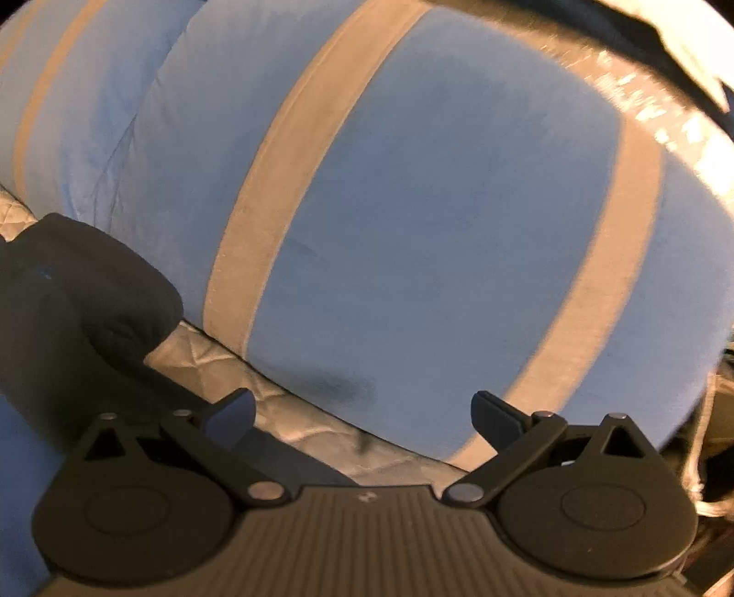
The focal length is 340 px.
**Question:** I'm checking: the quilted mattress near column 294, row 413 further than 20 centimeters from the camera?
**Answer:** yes

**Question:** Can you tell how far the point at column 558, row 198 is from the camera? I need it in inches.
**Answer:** 6.7 inches

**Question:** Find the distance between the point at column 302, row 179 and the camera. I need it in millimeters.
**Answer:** 186 millimeters

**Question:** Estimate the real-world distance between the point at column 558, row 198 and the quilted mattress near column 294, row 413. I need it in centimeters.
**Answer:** 23.1 centimeters

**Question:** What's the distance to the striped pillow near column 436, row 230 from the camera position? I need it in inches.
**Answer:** 7.2 inches

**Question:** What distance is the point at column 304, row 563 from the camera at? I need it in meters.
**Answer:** 0.039 meters

